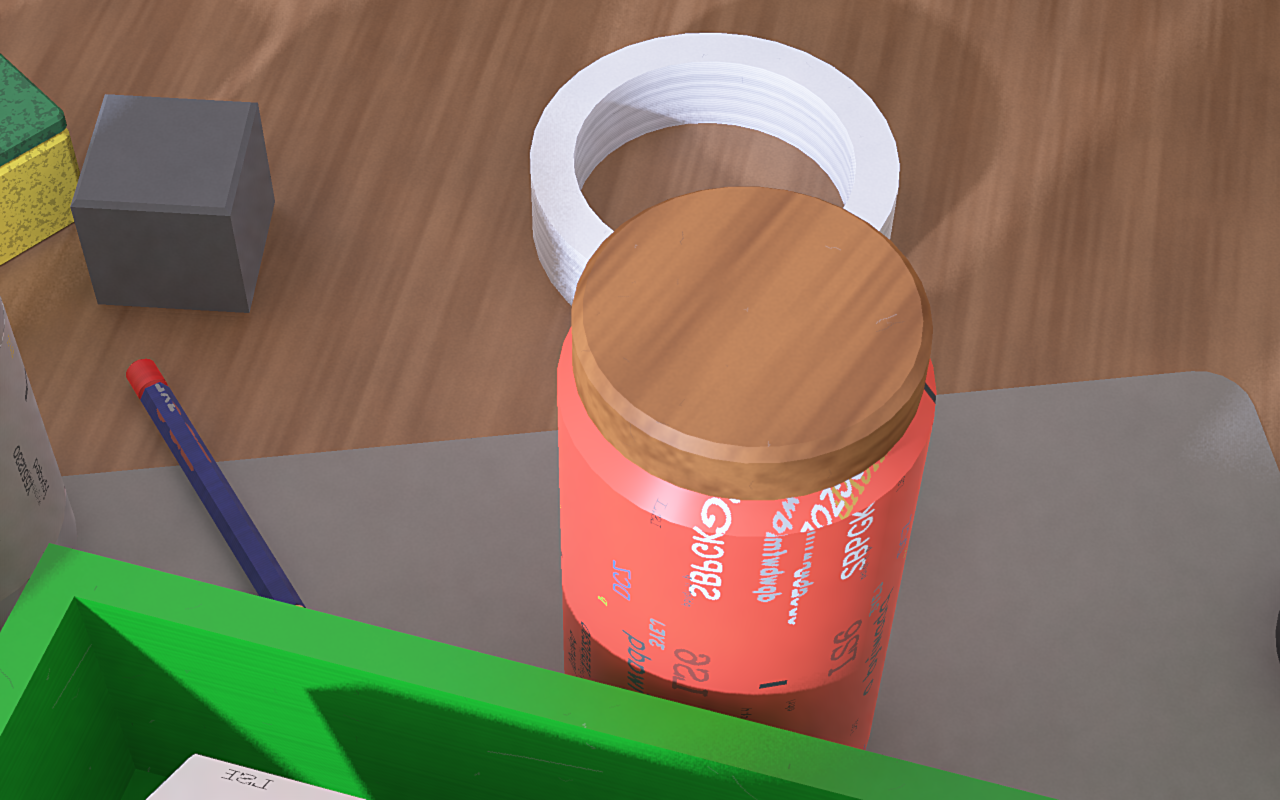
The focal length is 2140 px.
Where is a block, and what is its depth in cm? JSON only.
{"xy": [175, 203], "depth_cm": 54.0}
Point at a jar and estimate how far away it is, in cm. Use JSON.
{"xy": [742, 457], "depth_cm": 36.5}
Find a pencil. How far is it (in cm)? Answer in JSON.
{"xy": [210, 484], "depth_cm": 52.7}
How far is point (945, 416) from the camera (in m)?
0.553
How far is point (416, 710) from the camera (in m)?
0.425
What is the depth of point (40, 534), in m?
0.498
